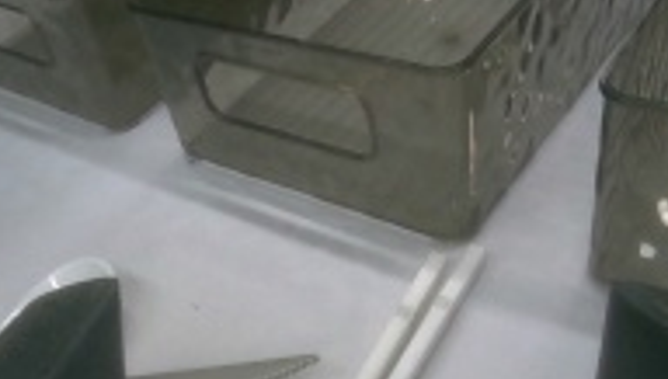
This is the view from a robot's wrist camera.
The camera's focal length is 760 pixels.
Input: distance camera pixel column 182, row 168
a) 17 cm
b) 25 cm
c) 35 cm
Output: c
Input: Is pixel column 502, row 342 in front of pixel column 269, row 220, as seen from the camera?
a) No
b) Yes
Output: b
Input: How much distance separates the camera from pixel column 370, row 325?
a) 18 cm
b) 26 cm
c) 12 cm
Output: b
